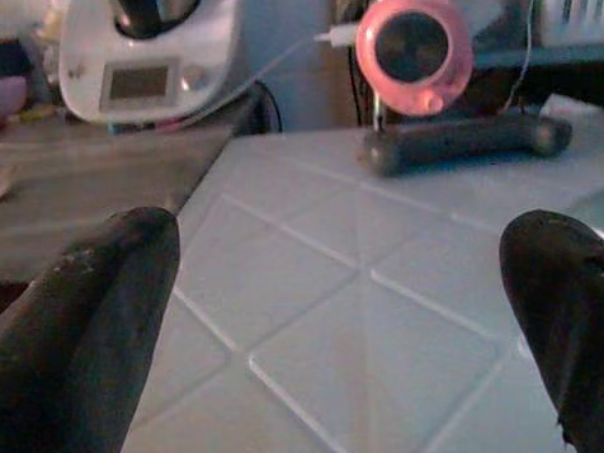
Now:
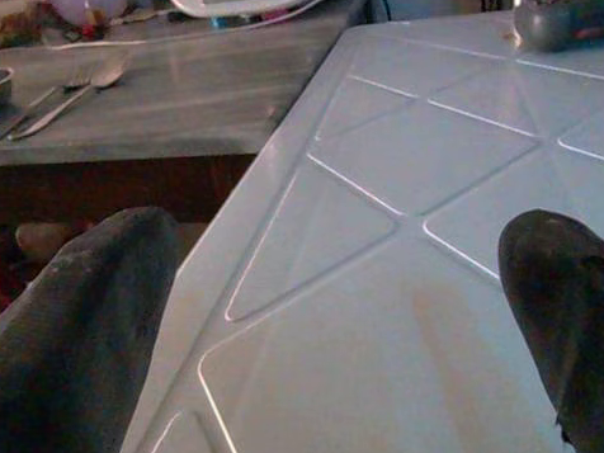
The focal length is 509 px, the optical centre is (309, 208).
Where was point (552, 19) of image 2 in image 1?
[386, 153]
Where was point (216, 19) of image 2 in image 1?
[111, 125]
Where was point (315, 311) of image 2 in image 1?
[149, 444]
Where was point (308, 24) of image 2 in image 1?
[197, 135]
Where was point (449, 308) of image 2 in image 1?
[254, 436]
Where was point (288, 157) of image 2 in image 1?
hidden
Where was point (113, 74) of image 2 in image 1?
[2, 188]
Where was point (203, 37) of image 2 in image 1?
[98, 143]
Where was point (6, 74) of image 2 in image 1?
out of view
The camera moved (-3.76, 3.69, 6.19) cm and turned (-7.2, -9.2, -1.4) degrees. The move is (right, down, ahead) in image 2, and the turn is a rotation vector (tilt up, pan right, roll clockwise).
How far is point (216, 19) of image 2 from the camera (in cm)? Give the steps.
Match in image 1: (111, 125)
Lens distortion: small
With the camera's turn undone = (111, 125) rotated by (7.2, 9.2, 1.4) degrees = (199, 59)
Disparity in y = 59 - 19 = 40 px
Pixels from centre = 59 - 208 = -149 px
Depth = (focal length * move down - pixels from centre * move ahead) / disparity = (509 * 3.69 - (-149) * 6.19) / 40 = (1878.21 - (-922.31)) / 40 = 2800.52 / 40 = 70.0 cm
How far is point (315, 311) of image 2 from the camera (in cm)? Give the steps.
Match in image 1: (149, 444)
Lens distortion: small
With the camera's turn undone = (149, 444) rotated by (7.2, 9.2, 1.4) degrees = (236, 361)
Disparity in x = 236 - 315 = -79 px
Pixels from centre = 236 - 309 = -73 px
Depth = (focal length * move right - pixels from centre * move ahead) / disparity = (509 * (-3.76) - (-73) * 6.19) / (-79) = (-1913.84 - (-451.87)) / (-79) = -1461.97 / (-79) = 18.5 cm
